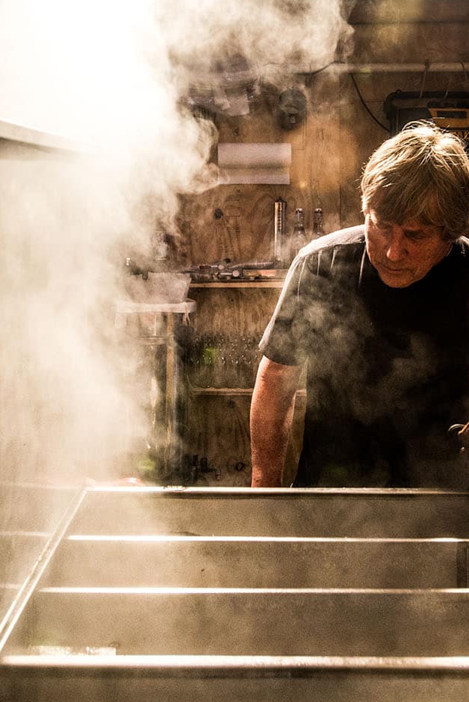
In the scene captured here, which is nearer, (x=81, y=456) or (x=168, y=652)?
(x=168, y=652)

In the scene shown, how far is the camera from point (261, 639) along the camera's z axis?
1178mm

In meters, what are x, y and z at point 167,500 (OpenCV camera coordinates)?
(-0.13, 0.30, 1.39)

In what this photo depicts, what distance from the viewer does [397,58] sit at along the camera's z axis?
168 inches

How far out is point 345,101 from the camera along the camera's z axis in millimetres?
4335

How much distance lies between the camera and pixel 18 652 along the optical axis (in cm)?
101

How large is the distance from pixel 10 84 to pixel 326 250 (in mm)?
1456

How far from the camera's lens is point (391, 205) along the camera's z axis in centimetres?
169

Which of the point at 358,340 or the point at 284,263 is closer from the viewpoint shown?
the point at 358,340

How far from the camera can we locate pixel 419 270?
1.87 meters

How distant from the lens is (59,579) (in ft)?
4.06

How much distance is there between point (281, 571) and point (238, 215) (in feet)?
11.6

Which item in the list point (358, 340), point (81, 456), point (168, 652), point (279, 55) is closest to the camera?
point (168, 652)

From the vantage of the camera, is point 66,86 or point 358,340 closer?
point 358,340

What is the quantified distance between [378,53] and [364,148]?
0.66 metres

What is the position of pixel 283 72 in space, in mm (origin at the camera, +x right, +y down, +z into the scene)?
(335, -1905, 4263)

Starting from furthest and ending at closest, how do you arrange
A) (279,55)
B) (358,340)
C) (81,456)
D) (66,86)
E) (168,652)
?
(279,55) > (66,86) > (358,340) > (81,456) > (168,652)

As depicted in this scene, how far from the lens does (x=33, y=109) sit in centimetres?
250

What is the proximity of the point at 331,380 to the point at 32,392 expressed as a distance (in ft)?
3.70

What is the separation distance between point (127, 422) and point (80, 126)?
6.39 ft

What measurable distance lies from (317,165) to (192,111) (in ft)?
3.09

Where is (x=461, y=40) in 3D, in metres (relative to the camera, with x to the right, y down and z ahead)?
(1.57, -2.15, 4.21)

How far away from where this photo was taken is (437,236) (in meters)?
1.74
